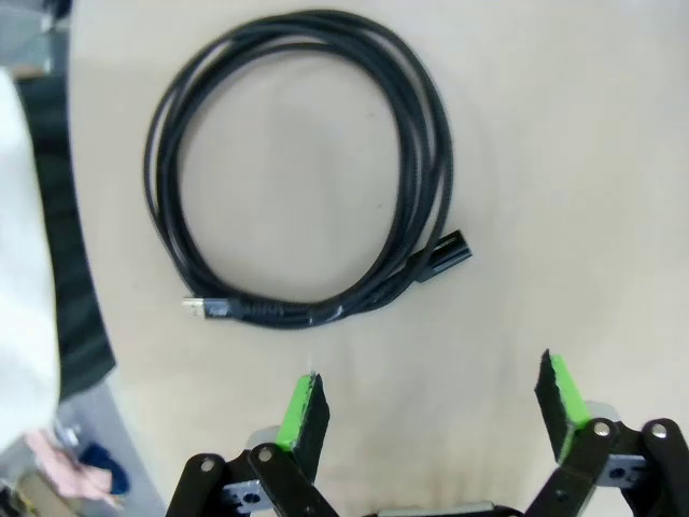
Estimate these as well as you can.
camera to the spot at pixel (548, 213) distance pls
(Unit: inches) about 6.0 in
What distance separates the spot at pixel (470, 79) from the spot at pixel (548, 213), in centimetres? about 6.6 cm
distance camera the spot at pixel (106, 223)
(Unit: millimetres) about 193 mm
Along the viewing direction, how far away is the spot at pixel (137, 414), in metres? about 0.245 m
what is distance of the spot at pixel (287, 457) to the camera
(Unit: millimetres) about 89 mm
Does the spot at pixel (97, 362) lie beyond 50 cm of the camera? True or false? false
